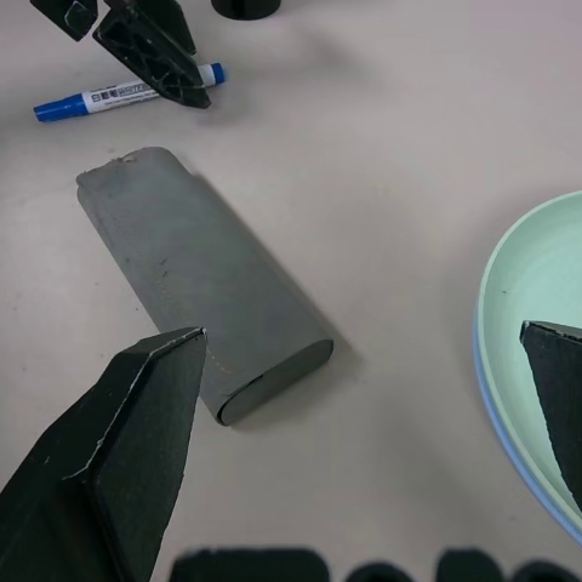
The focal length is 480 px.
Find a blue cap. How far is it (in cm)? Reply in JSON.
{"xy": [64, 108], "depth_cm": 31.7}
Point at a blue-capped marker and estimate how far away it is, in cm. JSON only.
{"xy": [135, 91], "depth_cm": 32.4}
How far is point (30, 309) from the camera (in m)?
0.241
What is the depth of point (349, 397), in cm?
21.2
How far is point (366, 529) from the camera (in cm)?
18.0
